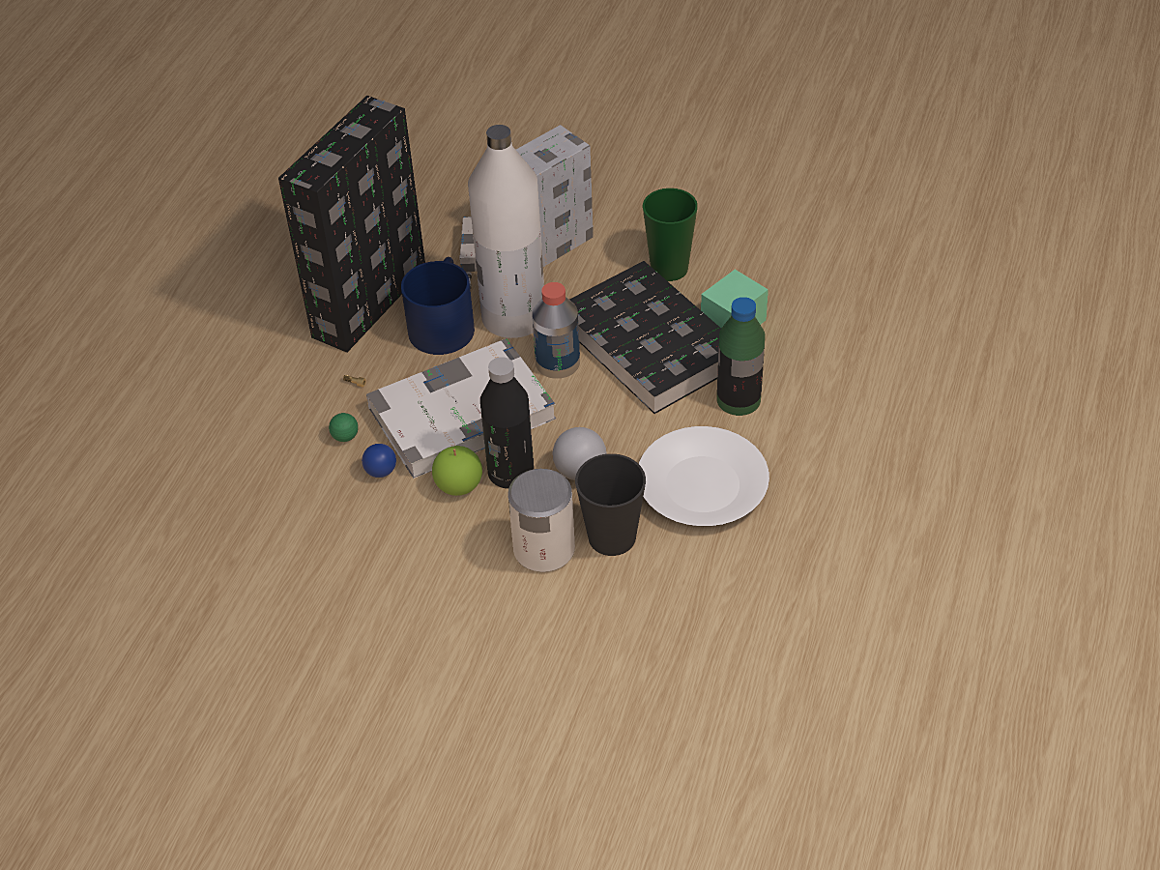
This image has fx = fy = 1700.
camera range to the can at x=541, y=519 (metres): 1.94
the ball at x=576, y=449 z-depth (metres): 2.07
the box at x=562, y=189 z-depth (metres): 2.31
